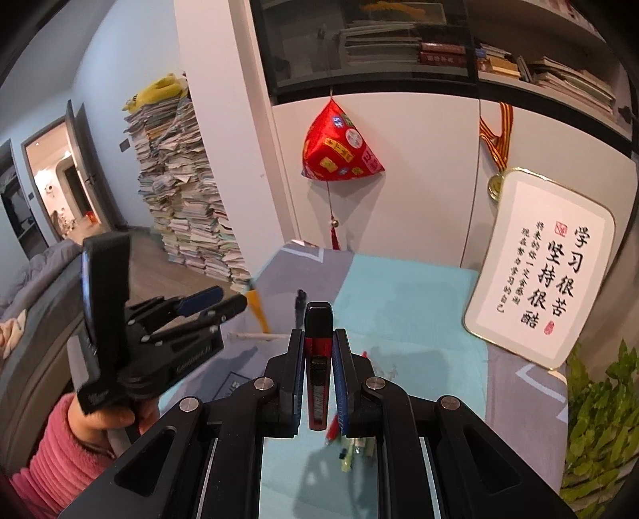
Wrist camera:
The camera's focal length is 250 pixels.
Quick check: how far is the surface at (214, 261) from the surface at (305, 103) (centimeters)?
101.7cm

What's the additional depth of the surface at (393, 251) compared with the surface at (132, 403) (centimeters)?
59.4cm

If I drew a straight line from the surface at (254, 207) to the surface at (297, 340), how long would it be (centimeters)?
71.4cm

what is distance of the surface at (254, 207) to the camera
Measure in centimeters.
75.2cm

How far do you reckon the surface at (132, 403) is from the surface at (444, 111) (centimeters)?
65.9cm

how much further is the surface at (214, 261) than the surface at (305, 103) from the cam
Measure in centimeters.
77.5cm

